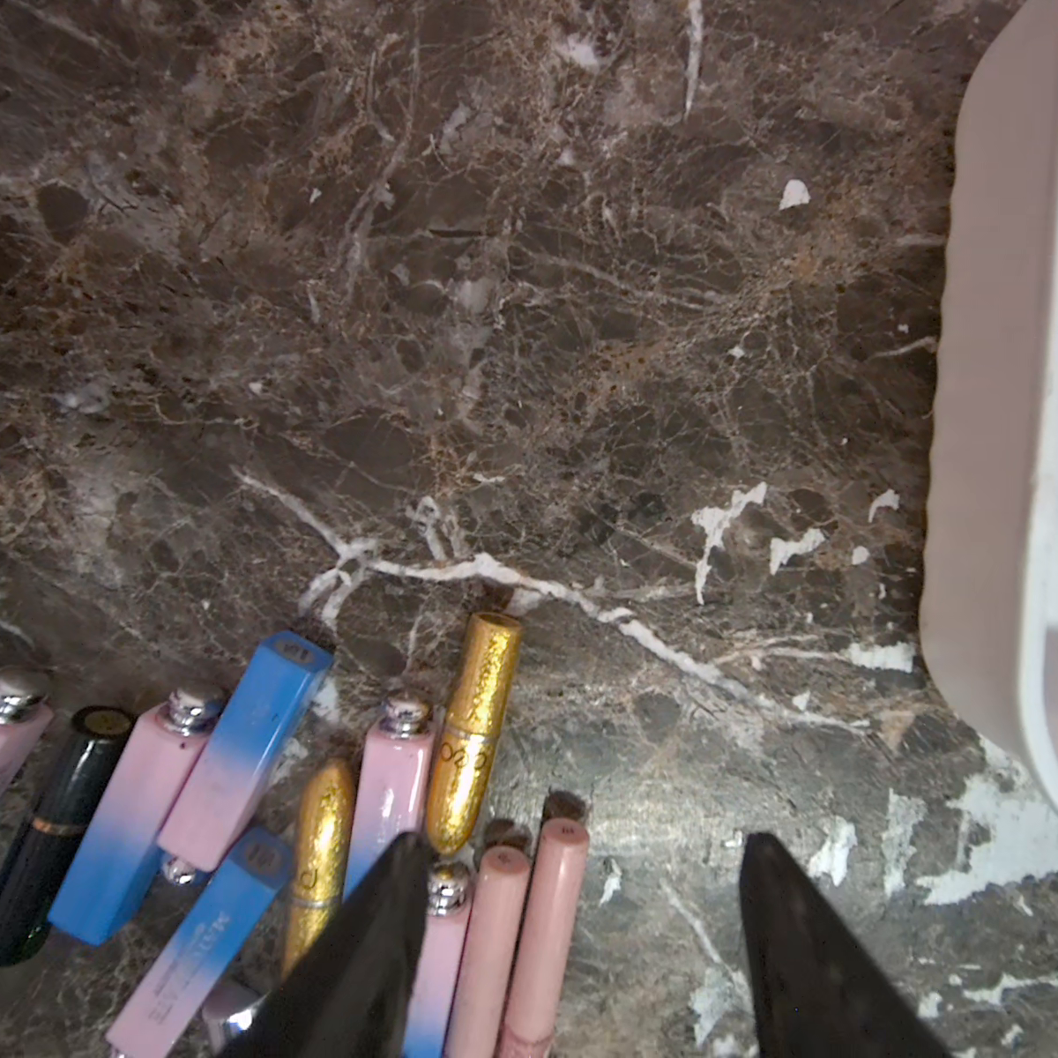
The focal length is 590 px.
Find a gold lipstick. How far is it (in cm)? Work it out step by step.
Position in the image: (465, 751)
Edge pixels: (441, 854), (499, 614)
Size in the image = √((499 − 441)² + (854 − 614)²) = 247 px
True size ≈ 7.7 cm
Depth = focal length × true size / size in the image = 590 × 7.7 / 247 = 18.4 cm
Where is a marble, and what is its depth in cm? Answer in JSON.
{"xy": [395, 332], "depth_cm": 19.7}
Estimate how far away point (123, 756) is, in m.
0.184
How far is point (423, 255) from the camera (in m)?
0.195
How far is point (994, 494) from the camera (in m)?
0.154
